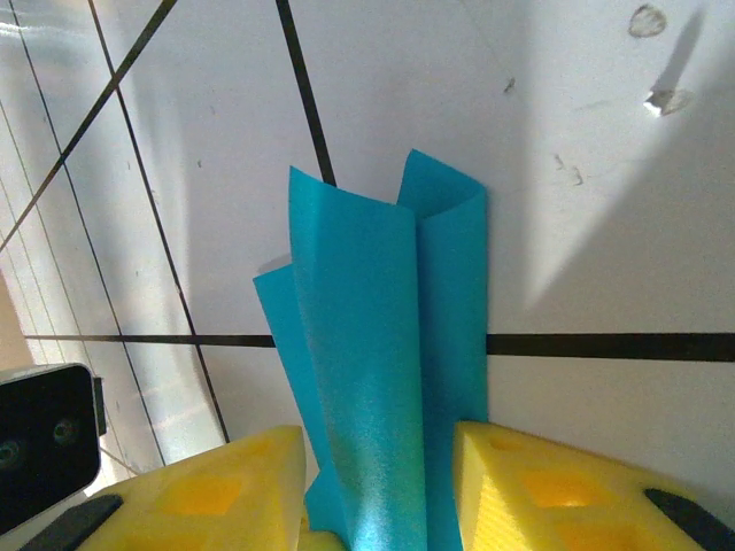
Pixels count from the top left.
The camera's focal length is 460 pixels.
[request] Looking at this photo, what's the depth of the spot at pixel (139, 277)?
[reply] Approx. 0.202 m.
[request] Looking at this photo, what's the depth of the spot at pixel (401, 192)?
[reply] Approx. 0.086 m.
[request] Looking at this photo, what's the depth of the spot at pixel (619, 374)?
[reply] Approx. 0.067 m.
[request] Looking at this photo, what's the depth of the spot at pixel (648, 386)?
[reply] Approx. 0.065 m.
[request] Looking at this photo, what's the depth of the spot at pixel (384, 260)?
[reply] Approx. 0.073 m.
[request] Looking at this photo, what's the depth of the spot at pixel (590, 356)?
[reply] Approx. 0.070 m.
